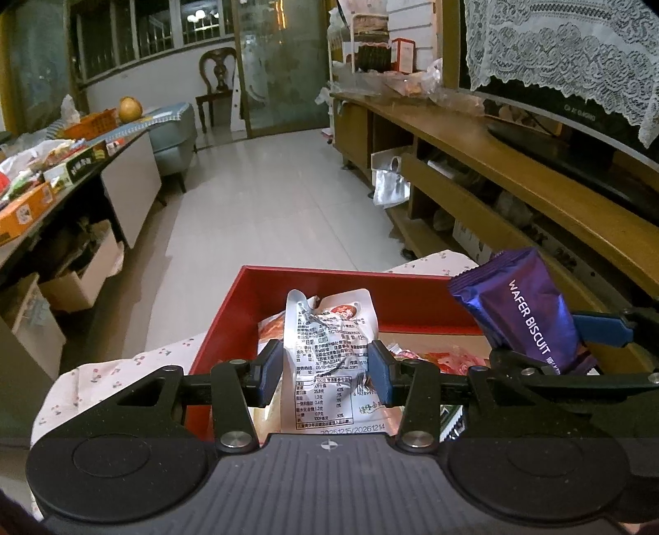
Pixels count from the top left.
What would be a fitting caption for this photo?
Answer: A two-fingered gripper reaches toward packaged snacks in a cluttered living room.
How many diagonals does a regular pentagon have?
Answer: A regular pentagon has five diagonals.
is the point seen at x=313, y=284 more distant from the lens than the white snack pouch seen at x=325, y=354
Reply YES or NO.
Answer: YES.
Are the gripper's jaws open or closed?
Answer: The gripper's jaws are open.
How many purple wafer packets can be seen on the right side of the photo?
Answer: There is one purple wafer packet.
